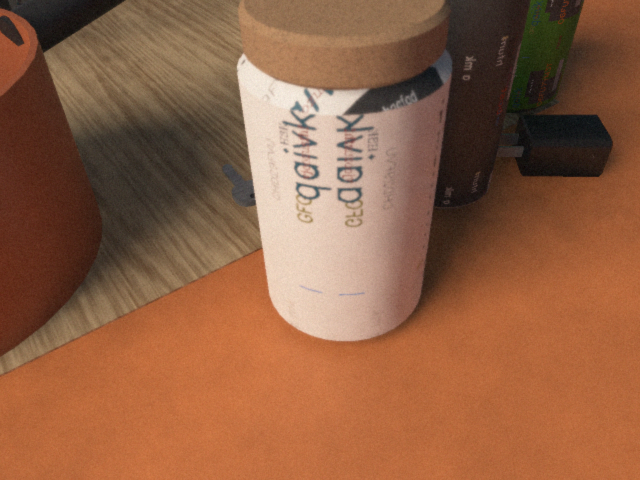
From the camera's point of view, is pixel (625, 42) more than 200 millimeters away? yes
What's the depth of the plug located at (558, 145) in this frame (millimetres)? I'd say 287 millimeters.
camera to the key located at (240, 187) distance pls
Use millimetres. About 299 millimeters.
